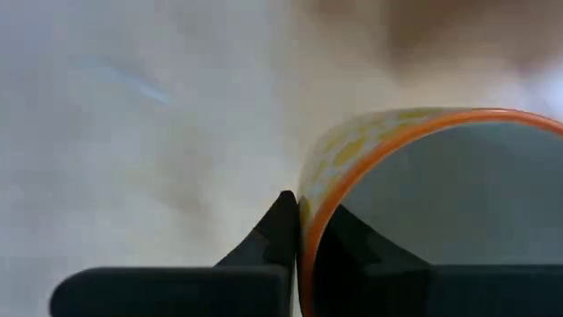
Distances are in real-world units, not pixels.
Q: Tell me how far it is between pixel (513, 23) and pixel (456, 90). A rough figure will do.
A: 8 centimeters
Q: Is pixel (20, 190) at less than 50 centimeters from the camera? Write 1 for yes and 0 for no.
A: 1
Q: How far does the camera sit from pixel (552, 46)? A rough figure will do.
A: 25 centimeters
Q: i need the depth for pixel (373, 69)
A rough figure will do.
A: 26 centimeters
